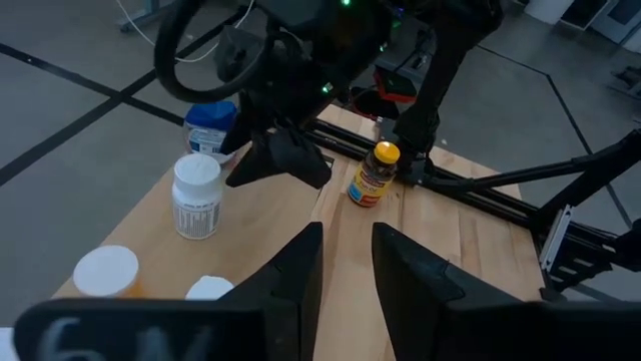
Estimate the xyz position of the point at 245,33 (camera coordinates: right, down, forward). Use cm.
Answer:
(-6.4, -12.4, 26.8)

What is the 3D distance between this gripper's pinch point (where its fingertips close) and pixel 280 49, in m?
0.206

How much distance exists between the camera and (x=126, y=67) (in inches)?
81.74

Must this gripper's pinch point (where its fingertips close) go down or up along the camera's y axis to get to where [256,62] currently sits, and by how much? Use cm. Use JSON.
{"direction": "up", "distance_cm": 11.2}

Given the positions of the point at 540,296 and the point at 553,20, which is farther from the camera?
the point at 553,20

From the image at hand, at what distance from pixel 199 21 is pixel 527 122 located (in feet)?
10.687

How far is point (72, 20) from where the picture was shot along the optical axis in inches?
88.19

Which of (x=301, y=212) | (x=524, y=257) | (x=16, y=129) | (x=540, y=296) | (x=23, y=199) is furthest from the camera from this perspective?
(x=16, y=129)

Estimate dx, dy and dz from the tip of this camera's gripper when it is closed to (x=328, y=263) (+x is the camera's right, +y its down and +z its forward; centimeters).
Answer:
(-0.1, 12.0, 45.9)

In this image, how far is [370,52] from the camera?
0.279 m

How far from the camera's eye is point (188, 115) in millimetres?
395

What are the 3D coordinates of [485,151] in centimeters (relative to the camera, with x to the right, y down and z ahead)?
(133.7, -26.0, 265.6)

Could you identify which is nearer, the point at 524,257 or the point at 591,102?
the point at 524,257

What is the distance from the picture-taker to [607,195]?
8.925ft

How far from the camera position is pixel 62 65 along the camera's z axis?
1921 millimetres

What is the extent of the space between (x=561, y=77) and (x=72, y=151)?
5.606m

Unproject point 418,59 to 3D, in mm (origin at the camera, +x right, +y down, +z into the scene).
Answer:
(796, -1033, 2696)

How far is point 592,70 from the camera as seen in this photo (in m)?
5.103

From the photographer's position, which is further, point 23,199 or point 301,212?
point 23,199

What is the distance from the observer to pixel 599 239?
0.808 m

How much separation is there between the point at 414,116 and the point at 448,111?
252.8 cm

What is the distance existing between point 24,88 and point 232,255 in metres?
2.096

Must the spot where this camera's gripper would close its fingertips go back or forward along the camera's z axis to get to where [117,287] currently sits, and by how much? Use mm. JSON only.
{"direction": "forward", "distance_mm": 142}

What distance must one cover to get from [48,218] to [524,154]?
325.1 cm

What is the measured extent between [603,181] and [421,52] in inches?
92.93

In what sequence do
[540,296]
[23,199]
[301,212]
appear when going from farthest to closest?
[23,199], [540,296], [301,212]

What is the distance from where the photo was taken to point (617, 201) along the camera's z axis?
8.842 feet
